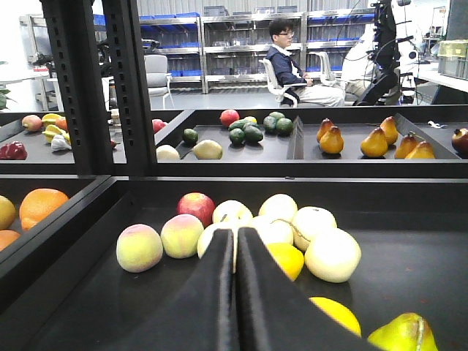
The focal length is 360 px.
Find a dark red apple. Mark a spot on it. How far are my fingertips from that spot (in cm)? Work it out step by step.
Where the fingertips would meet: at (233, 255), depth ≈ 12.0 cm
Dark red apple: at (461, 134), depth ≈ 106.5 cm
Forward = object depth - fingertip depth = 106.5 - 12.0 = 94.5 cm
Right of the fingertips ≈ 66.3 cm
Down from the fingertips ≈ -11.9 cm
Straight-line distance = √(forward² + right² + down²) = √(94.5² + 66.3² + (-11.9)²) = 116.0 cm
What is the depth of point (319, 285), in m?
0.555
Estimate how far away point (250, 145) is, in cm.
127.5
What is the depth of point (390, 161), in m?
0.858
